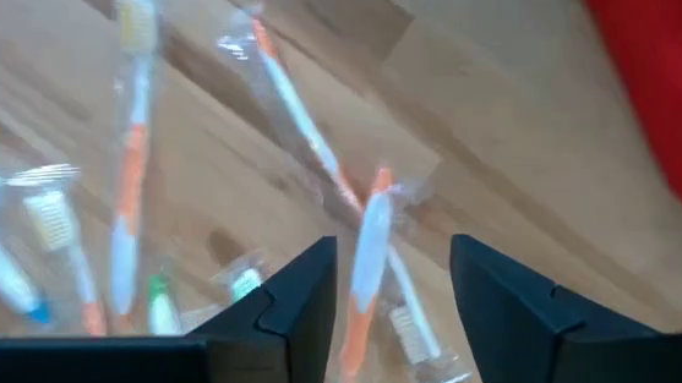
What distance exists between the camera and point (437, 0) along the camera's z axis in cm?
17.1

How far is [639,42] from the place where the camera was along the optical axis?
0.483 ft

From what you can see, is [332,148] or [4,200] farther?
[4,200]

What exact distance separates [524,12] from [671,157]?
8.6cm

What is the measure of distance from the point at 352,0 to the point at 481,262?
14.2 centimetres

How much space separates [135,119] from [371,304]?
0.512 feet

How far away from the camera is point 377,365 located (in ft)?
0.672

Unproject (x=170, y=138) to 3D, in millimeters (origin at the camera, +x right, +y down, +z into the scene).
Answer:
(-89, -28, 210)

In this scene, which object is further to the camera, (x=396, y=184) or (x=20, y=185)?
(x=20, y=185)

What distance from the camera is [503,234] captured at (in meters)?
0.181

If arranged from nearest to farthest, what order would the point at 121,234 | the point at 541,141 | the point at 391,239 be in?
the point at 541,141 → the point at 391,239 → the point at 121,234

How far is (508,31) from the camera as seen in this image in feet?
0.545

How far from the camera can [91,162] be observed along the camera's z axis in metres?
0.223

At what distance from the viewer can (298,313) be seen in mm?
64

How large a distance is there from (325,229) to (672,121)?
6.18 inches

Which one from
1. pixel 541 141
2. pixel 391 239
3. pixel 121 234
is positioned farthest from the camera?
pixel 121 234

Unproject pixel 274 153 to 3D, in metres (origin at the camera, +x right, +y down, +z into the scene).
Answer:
(-0.033, -0.019, 0.199)

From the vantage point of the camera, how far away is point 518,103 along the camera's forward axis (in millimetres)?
170

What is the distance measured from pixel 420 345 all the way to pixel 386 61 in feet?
0.456

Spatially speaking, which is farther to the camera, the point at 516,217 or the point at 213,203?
the point at 213,203

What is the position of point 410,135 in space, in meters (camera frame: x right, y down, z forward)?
(0.033, -0.026, 0.183)

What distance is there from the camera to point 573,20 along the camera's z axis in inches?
6.29

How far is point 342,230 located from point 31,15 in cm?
20.2
